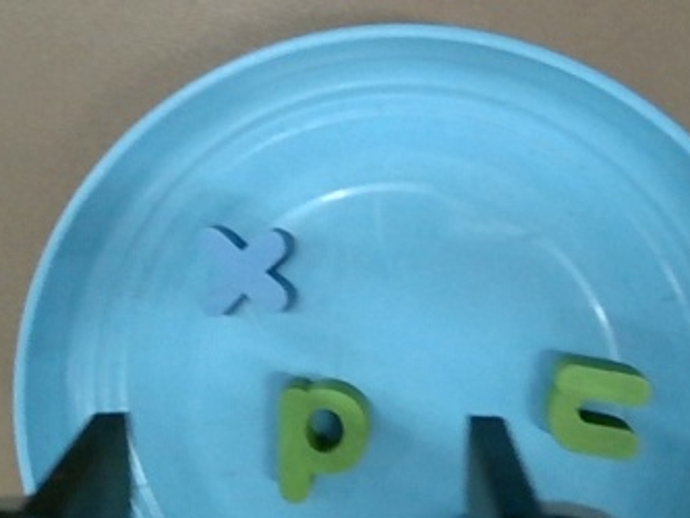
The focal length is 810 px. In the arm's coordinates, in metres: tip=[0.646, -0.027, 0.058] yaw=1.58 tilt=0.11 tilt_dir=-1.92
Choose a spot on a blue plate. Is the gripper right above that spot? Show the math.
Blue plate: at (494, 212)
Spot straight below the gripper: (327, 399)
Offset right in the image ~ 0.043 m
Offset up in the image ~ 0.050 m
Image right, in the arm's axes = (cos(yaw), sin(yaw)) = (cos(1.58), sin(1.58)) = (-0.009, 1.000)
Image up, in the arm's axes = (-sin(yaw), cos(yaw)) = (-1.000, -0.009)
Move = offset right * image right + offset up * image up = 0.043 * (-0.009, 1.000) + 0.050 * (-1.000, -0.009) = (-0.050, 0.043) m
Goal = tip + move = (0.646, -0.027) + (-0.050, 0.043) = (0.596, 0.016) m
Length of the move = sqrt((-0.050)**2 + 0.043**2) = 0.066 m
Lined up (within 0.02 m)? 0.066 >= 0.02, so no
